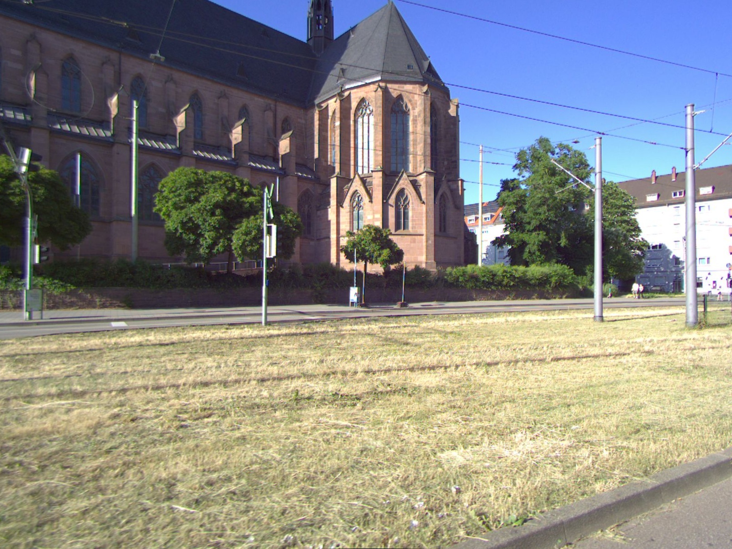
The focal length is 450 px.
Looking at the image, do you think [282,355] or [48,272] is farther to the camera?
[48,272]

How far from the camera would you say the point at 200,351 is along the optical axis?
930 centimetres

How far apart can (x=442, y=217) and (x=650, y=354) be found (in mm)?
37594

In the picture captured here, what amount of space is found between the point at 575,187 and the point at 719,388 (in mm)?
45051

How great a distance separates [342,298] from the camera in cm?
3168

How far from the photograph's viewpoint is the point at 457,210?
150ft

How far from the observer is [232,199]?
87.0ft

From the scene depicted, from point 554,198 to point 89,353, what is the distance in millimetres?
45091

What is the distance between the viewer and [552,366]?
745cm

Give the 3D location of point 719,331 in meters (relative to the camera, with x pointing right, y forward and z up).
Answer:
(9.55, 11.95, -1.49)

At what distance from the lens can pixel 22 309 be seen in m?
19.4

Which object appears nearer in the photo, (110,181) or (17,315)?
(17,315)

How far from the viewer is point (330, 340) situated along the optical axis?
1082cm

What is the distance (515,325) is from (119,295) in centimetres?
2187

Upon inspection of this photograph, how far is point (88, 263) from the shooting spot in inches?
996

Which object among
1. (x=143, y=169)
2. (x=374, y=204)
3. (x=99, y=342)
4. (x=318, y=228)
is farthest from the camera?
(x=318, y=228)

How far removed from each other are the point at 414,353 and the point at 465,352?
1045mm

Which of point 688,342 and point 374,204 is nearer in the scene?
point 688,342

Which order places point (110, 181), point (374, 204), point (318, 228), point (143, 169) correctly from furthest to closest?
point (318, 228)
point (374, 204)
point (143, 169)
point (110, 181)

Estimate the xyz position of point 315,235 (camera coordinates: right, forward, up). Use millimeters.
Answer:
(-5281, 47448, 3885)

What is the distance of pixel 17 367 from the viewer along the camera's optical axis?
7.91 metres

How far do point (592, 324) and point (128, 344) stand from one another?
13146 mm

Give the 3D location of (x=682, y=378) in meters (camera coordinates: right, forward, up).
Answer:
(4.43, 6.20, -1.39)
